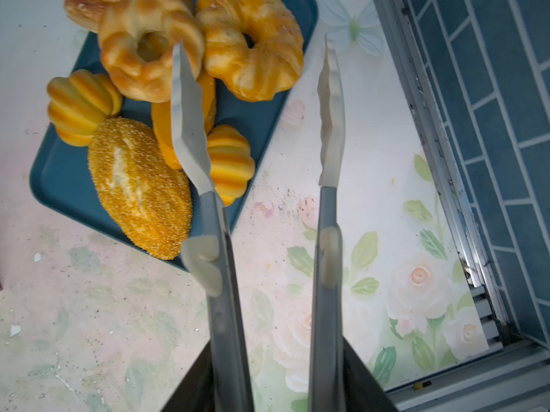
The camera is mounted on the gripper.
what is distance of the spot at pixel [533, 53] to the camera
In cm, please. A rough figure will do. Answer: 24 centimeters
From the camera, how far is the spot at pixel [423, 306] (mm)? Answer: 308 millimeters
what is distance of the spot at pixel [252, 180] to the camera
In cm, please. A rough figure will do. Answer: 32 centimeters
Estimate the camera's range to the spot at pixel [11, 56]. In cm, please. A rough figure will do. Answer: 33 centimeters
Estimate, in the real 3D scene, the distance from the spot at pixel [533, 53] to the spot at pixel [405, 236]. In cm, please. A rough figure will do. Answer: 21 centimeters
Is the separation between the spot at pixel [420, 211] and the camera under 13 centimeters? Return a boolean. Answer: false
